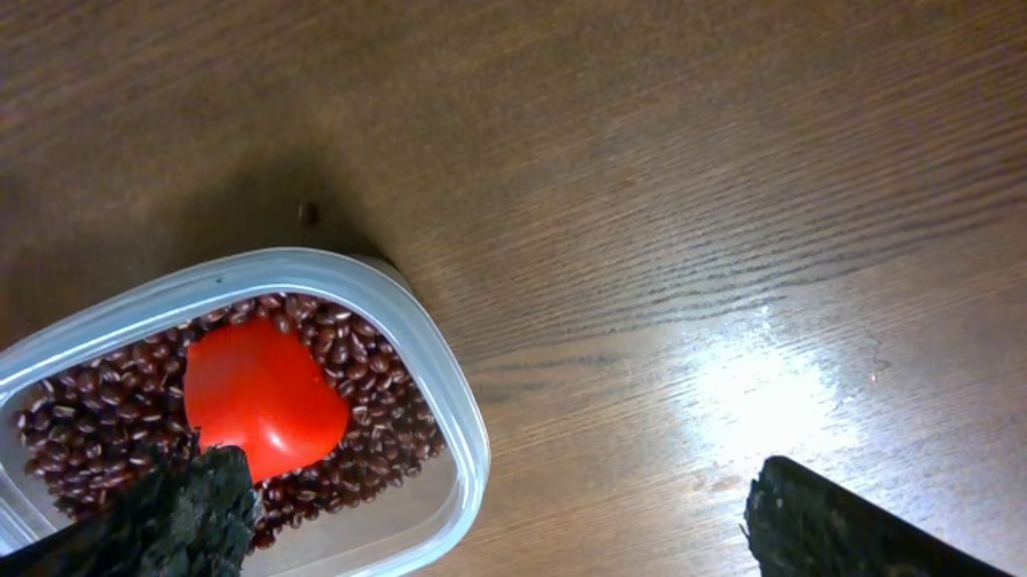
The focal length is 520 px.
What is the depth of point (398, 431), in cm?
19.6
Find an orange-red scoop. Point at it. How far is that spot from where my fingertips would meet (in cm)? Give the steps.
Where the fingertips would meet: at (507, 478), depth ≈ 9.5 cm
Orange-red scoop: at (265, 407), depth ≈ 16.9 cm
Forward = object depth − fingertip depth = 16.9 − 9.5 = 7.4 cm
Right of the fingertips ≈ -7.9 cm
Down from the fingertips ≈ 0.5 cm
Distance = √(forward² + right² + down²) = √(7.4² + (-7.9)² + 0.5²) = 10.8 cm
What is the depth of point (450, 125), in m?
0.196
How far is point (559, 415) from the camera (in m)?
0.243
